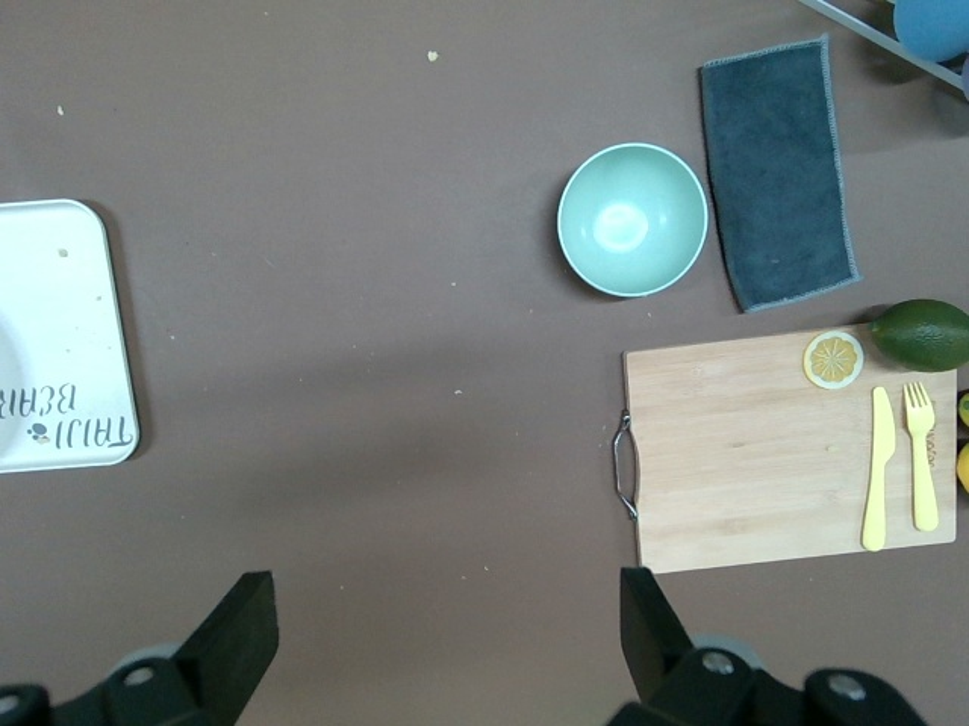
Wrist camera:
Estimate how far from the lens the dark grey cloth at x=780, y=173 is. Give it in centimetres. approx. 55.7 cm
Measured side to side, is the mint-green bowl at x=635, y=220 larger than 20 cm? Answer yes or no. no
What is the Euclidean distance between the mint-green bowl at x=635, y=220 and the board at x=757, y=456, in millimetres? approx. 270 mm
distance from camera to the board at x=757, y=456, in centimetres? approx. 59.4 cm
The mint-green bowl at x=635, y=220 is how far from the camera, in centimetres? approx. 55.8 cm
